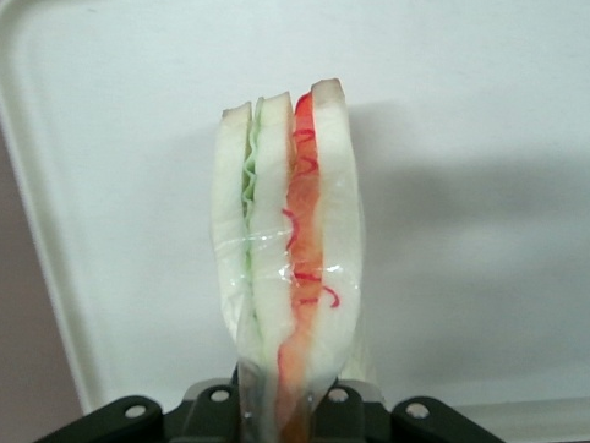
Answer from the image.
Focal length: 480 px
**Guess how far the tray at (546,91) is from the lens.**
212 mm

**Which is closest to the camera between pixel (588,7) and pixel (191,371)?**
pixel (588,7)

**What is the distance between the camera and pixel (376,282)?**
249 mm

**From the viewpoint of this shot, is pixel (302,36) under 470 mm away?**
yes

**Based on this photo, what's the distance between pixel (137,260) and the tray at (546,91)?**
226 mm

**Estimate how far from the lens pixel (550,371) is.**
247 mm

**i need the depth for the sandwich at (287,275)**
144 mm

